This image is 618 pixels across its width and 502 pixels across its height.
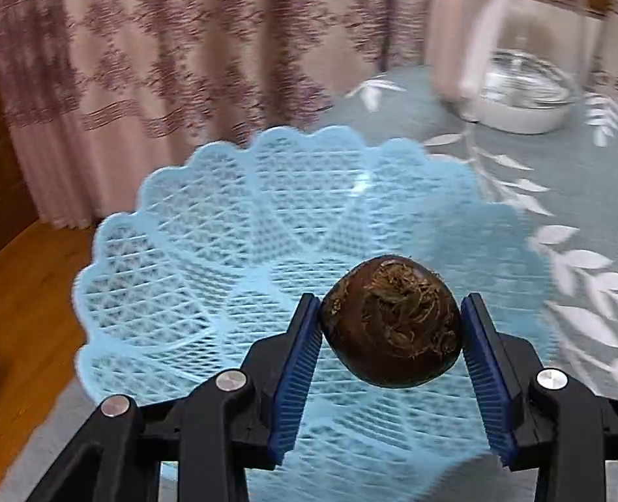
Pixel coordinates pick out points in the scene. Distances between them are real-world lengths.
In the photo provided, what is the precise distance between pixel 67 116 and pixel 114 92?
287mm

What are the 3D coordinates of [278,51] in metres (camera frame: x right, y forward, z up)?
(-0.066, 0.643, 0.345)

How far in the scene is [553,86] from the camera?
0.343 m

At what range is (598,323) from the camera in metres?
0.194

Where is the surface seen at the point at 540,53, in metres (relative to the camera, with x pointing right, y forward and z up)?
(0.231, 0.324, 0.202)

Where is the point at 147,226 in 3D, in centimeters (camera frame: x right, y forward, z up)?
(-8.4, 19.7, 1.1)

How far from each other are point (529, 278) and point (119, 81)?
1124 mm

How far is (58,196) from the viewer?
1.289 m

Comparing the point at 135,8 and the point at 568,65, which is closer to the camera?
the point at 568,65

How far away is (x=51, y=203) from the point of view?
1.316 m

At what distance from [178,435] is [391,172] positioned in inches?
7.81

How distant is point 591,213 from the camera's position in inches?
10.06

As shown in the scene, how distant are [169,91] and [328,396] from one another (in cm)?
88.6

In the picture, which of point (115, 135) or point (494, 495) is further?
point (115, 135)

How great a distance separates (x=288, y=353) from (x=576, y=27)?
41.1cm

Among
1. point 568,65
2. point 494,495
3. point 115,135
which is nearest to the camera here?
point 494,495

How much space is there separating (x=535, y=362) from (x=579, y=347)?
0.149 metres

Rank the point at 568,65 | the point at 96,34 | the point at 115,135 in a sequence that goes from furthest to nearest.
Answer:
the point at 115,135
the point at 96,34
the point at 568,65

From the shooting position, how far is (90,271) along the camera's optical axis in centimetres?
16.0

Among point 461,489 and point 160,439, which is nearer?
point 160,439

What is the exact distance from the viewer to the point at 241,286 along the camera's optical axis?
8.81 inches

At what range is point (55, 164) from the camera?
1.179 meters

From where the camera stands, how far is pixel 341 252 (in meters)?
0.241
